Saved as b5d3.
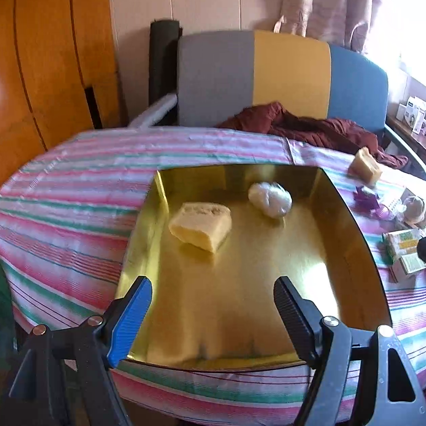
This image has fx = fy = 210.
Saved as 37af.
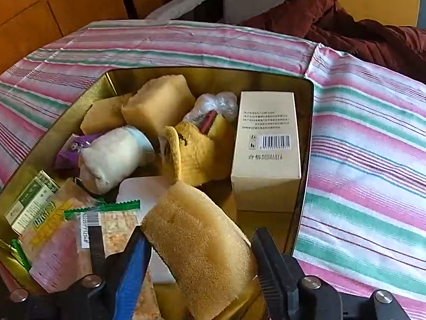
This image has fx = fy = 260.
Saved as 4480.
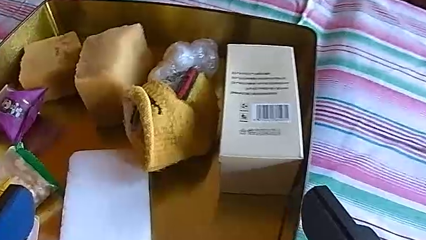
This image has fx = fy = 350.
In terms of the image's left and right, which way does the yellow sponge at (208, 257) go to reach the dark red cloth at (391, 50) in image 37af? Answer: right
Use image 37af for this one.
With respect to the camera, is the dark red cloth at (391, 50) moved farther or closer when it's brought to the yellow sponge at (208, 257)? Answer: closer
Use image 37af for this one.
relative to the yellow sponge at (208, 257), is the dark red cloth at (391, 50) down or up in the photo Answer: up
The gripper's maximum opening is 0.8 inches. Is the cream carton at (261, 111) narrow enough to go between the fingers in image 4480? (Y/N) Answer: N
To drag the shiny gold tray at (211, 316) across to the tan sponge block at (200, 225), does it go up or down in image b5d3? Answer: up
